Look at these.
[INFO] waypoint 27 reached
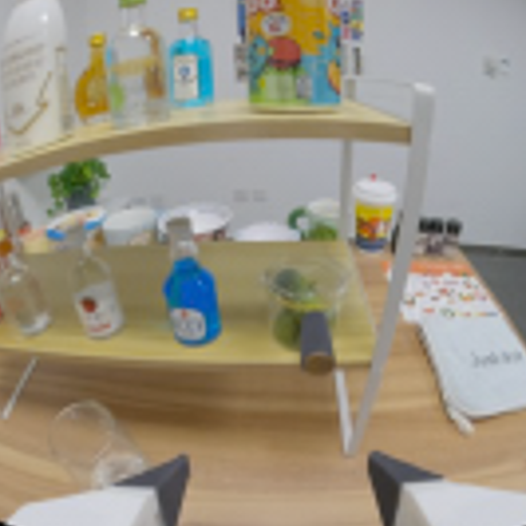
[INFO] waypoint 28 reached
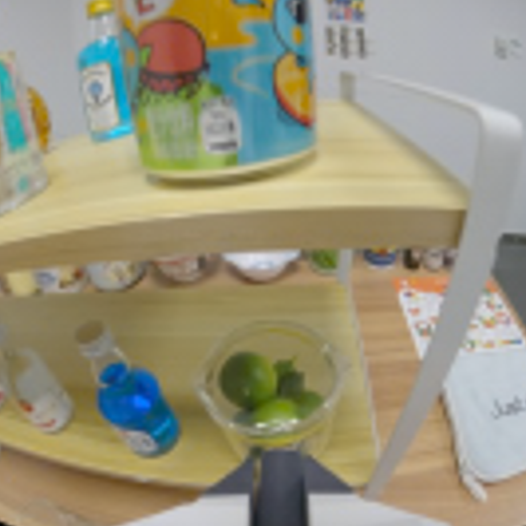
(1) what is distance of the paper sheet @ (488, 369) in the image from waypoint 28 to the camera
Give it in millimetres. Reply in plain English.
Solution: 371 mm, roughly.
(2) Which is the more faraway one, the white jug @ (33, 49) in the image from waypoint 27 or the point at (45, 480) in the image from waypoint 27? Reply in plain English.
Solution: I think the point at (45, 480) in the image from waypoint 27.
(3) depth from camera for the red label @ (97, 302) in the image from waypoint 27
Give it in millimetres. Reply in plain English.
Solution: Looks like 256 mm.
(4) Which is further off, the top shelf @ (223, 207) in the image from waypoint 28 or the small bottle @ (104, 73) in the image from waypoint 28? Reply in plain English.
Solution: The small bottle, I'd say.
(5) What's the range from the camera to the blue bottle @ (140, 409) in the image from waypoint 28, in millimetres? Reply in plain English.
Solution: 166 mm or so.
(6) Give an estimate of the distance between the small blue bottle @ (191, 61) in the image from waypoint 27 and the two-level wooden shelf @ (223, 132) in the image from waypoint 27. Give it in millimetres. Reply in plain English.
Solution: ~136 mm
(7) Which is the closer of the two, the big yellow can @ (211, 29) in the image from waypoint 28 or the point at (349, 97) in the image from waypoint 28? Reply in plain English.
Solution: The big yellow can @ (211, 29) in the image from waypoint 28, I think.
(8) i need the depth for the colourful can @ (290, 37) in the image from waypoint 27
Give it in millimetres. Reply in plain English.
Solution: Maybe 150 mm.
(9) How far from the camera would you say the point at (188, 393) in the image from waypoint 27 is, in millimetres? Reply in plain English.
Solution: 413 mm from the camera.
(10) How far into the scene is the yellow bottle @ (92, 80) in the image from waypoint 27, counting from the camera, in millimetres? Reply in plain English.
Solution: It's about 267 mm away.
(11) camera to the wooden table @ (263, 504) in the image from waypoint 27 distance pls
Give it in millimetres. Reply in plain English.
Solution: It's about 284 mm away.
